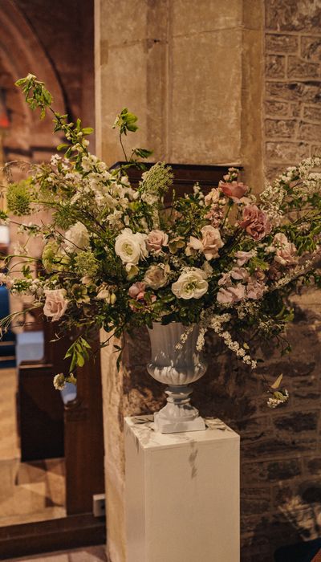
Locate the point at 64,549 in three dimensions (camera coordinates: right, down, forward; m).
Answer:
(-0.49, 1.38, 2.85)

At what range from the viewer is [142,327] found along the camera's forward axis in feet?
8.01

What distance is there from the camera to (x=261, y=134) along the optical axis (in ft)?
8.57

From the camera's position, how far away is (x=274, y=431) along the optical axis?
273 cm

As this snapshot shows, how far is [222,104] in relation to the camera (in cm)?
255

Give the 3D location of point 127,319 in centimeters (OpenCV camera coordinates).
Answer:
(-11, 13, 185)

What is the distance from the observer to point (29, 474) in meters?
3.52

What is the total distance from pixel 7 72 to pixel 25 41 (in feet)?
1.53

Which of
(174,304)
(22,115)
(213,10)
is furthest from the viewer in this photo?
(22,115)

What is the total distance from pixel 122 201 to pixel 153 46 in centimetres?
108

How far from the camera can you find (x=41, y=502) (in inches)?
123

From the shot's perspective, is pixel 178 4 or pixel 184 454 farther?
pixel 178 4

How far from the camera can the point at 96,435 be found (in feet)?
10.00

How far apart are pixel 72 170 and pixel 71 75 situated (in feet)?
13.9

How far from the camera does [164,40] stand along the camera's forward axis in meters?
2.57

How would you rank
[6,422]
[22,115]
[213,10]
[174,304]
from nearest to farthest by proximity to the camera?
[174,304] < [213,10] < [6,422] < [22,115]

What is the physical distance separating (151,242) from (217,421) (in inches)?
34.9

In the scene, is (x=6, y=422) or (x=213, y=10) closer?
(x=213, y=10)

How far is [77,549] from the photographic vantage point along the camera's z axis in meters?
2.86

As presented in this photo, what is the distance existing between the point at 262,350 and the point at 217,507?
0.87 m

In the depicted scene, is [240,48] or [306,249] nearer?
[306,249]

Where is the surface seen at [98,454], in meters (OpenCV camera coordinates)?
(-0.34, 0.96, 3.05)

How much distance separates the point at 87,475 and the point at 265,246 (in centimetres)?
179
